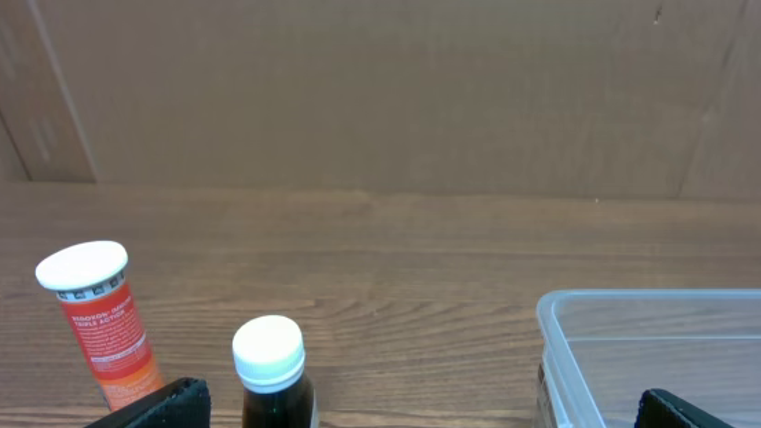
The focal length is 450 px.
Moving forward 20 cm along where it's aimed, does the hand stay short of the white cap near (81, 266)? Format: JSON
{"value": false}

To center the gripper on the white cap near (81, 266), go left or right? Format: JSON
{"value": "left"}

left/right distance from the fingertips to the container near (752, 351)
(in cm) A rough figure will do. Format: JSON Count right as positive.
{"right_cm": 21}

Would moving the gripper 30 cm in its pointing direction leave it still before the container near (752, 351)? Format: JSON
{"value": false}

